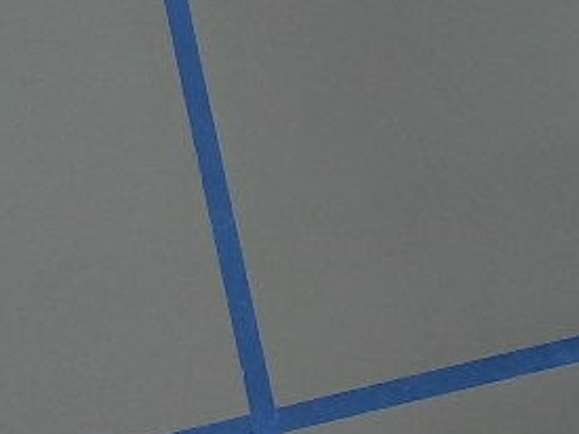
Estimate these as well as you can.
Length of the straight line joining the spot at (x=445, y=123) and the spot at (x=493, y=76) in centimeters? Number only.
2.8
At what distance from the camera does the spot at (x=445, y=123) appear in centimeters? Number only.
40.0
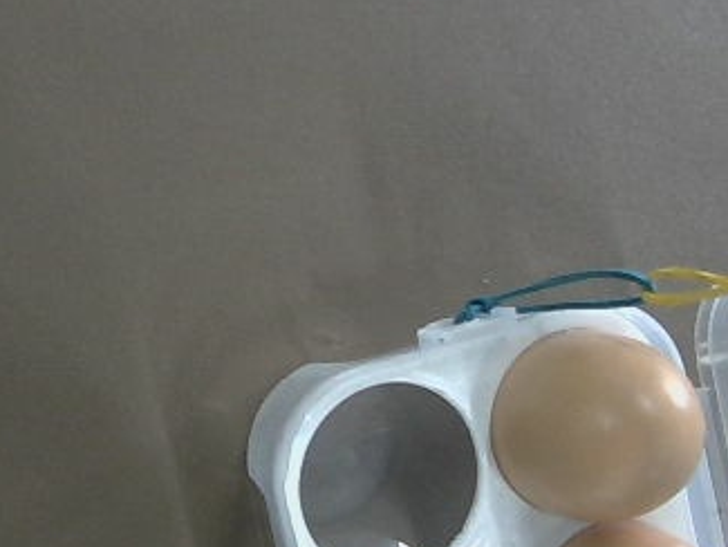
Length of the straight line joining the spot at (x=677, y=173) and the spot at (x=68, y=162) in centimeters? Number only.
16.6
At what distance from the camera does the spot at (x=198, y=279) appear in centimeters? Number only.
24.7
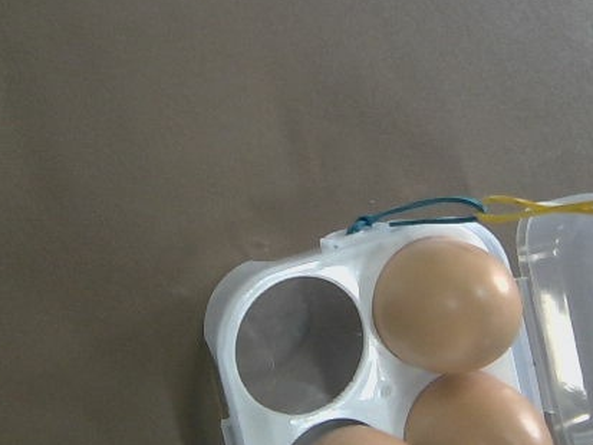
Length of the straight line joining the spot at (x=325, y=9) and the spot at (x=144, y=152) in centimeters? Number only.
8.4
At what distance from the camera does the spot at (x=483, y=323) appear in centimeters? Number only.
20.2
